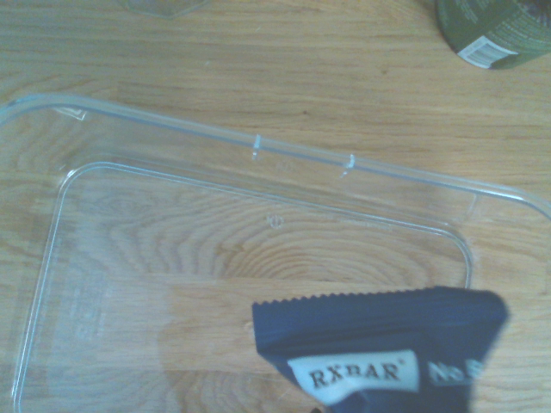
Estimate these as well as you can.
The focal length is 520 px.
Depth to point (166, 234), please. Give it in millimetres. Answer in JSON. -> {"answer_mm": 284}
Depth to point (402, 227), please. Give it in millimetres. Answer in JSON. -> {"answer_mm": 298}
Depth to point (32, 59), please. Give it in millimetres. Answer in JSON. -> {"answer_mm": 283}
Depth to point (307, 208), please. Give it in millimetres. Answer in JSON. -> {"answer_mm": 293}
Depth to point (97, 202), please. Give it in millimetres. Answer in JSON. -> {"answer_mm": 282}
